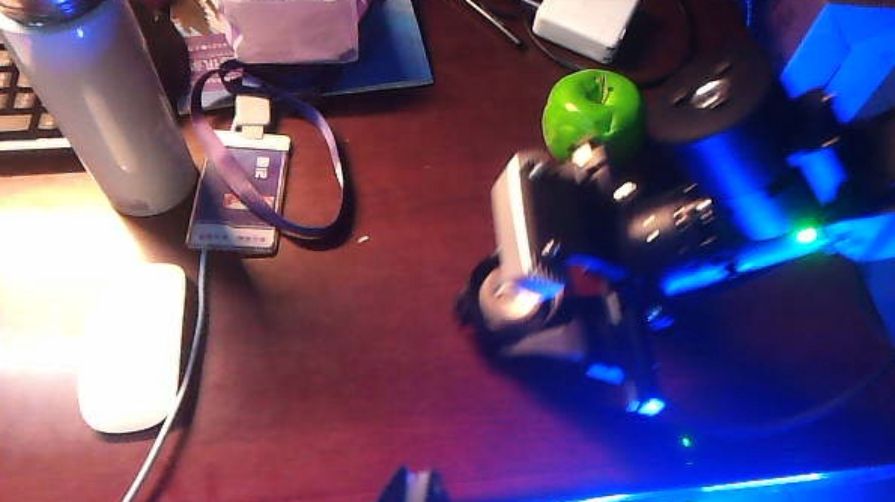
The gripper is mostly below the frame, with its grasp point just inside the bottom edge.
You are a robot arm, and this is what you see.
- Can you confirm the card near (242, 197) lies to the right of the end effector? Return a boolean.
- False
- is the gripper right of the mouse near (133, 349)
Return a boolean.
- True
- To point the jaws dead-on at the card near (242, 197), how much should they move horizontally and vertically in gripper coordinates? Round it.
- Left: 17 cm, then down: 16 cm.
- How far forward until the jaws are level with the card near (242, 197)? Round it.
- 38 cm.
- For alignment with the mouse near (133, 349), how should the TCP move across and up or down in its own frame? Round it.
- Left: 22 cm, then down: 21 cm.
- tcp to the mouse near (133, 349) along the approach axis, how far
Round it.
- 27 cm.
